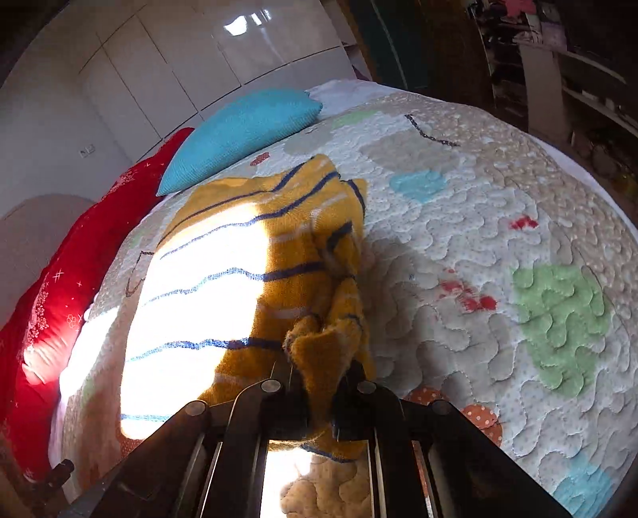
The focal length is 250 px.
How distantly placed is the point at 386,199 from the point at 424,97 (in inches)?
14.25

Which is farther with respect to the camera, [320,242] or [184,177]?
[184,177]

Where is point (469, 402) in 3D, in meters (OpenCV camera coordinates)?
(0.078, 0.064, 0.093)

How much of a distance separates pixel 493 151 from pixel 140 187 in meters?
0.924

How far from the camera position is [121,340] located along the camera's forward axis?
274 mm

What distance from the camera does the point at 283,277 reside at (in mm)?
121

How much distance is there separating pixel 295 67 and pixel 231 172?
1.676 meters

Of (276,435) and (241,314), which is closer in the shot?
(276,435)

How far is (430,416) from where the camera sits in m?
0.062

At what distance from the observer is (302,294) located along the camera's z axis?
0.390 ft

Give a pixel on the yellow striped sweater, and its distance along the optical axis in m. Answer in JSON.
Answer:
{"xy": [239, 279], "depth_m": 0.128}

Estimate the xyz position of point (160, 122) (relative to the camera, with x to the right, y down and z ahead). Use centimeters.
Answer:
(-134.1, -132.0, 151.0)

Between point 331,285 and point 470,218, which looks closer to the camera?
point 331,285

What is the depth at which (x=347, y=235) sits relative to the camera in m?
0.145

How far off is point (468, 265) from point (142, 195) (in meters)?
0.884

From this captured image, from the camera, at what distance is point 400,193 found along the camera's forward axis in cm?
20.9

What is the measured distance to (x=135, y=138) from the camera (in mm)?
1544

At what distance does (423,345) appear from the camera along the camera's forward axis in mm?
125
